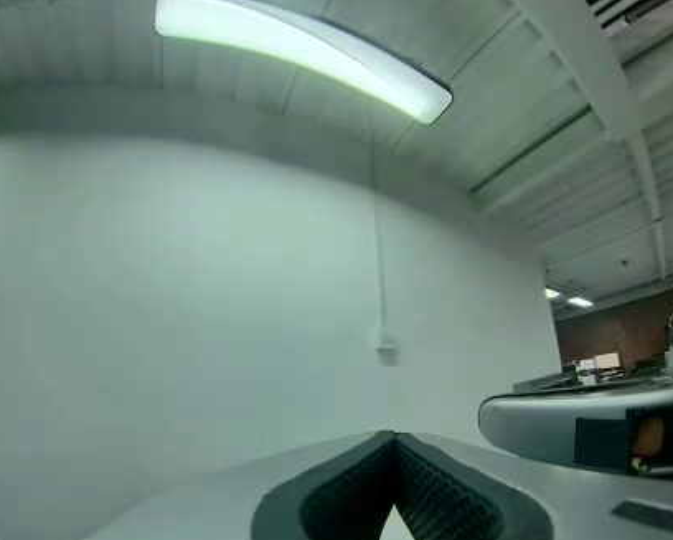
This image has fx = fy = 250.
Is point (378, 261) nearer to the point the photo was taken from than point (609, 326)?
Yes
Estimate how far from the lens point (464, 339) is.
1.23m
i need the depth for point (538, 161)
1.33m
0.55m: is point (297, 187) farther than that from the camera?
Yes
What is the distance between the camera and point (220, 438)?
0.69m
Calculate the distance from point (297, 187) to point (609, 326).
7.30m
